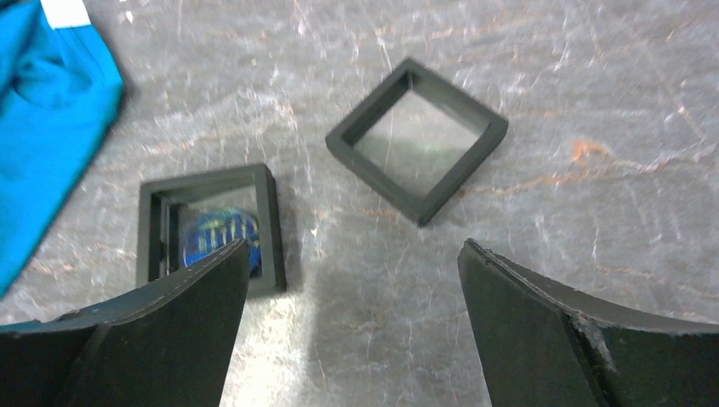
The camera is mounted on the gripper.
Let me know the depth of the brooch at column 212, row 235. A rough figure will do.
Roughly 8in from the viewpoint.
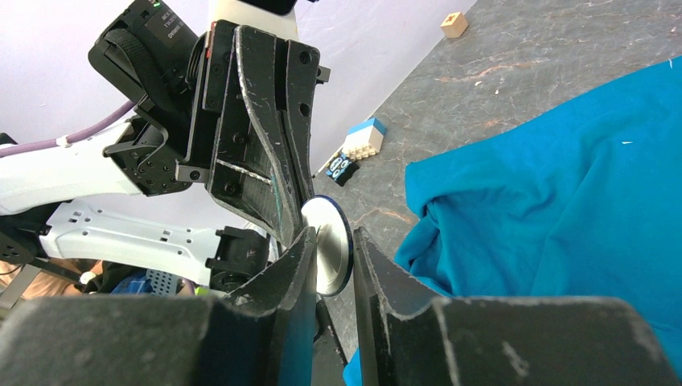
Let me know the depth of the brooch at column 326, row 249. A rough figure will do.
Roughly 6in from the viewpoint.
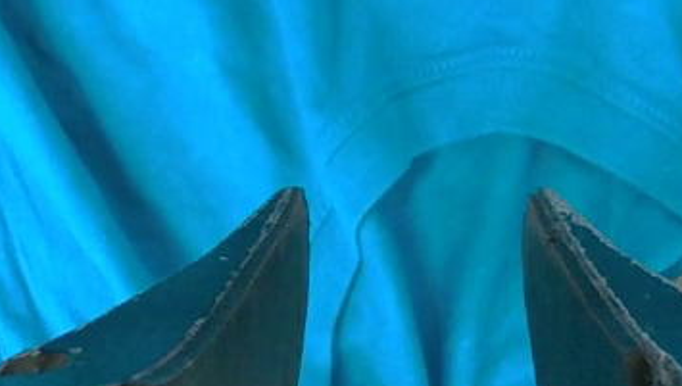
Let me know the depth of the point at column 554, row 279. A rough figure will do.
Roughly 4in from the viewpoint.
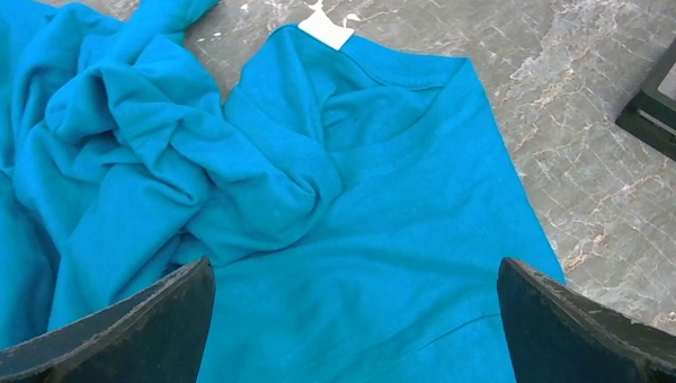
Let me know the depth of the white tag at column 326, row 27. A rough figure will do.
Roughly 11in from the viewpoint.
